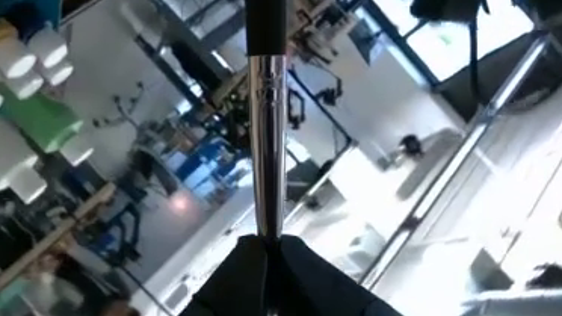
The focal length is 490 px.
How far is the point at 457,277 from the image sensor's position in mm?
3113

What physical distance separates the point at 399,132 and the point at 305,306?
467.6 cm

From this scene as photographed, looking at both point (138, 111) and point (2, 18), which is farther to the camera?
point (138, 111)

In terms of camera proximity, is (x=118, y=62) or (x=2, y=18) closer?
(x=2, y=18)

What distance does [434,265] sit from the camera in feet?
11.10

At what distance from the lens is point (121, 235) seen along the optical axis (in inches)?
133.55

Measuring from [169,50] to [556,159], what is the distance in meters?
2.90

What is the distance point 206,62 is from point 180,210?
117.6 centimetres

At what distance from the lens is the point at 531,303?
2.19m

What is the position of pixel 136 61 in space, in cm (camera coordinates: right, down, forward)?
(-114.2, -76.1, 381.6)

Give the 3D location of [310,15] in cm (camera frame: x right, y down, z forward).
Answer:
(22.1, -112.3, 398.7)

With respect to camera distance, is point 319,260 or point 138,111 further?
point 138,111

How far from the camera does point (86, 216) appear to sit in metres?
3.02

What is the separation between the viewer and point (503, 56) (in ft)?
14.31

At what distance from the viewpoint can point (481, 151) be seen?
420.0 centimetres

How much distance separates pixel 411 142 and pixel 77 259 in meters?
3.09

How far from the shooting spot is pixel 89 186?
10.155 ft

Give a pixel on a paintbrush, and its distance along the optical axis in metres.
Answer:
[263,76], 0.097 metres
